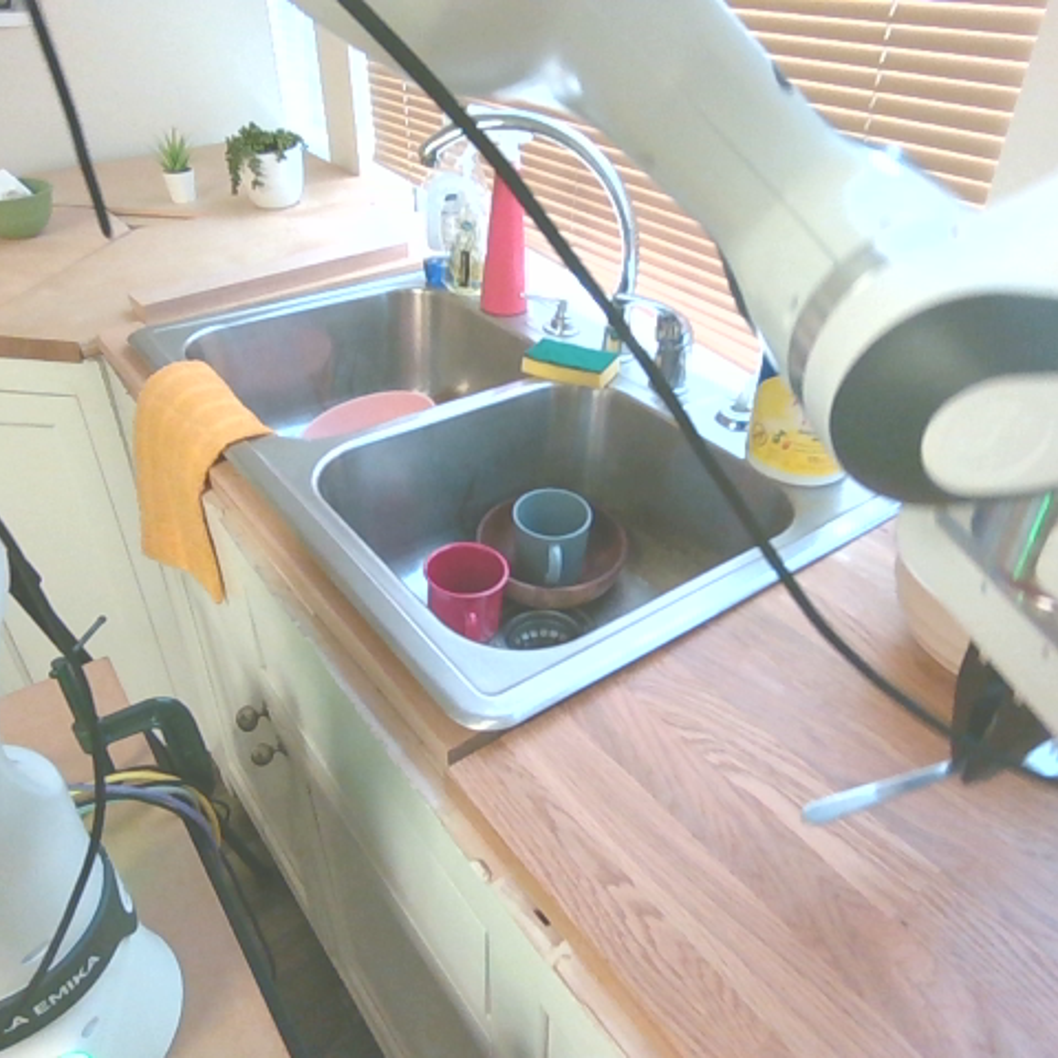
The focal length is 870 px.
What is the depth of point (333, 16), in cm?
22.5
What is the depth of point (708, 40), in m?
0.314
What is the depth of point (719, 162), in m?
0.347
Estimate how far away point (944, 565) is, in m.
0.456
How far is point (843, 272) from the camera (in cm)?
31.3
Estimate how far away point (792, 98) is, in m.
0.339
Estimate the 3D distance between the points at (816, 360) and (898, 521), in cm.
22.1
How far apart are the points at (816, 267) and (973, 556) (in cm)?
19.3
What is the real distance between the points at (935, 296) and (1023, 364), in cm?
3.4
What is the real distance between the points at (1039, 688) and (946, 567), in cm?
7.8
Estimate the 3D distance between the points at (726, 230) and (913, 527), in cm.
21.1
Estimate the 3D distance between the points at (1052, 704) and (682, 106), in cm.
30.6
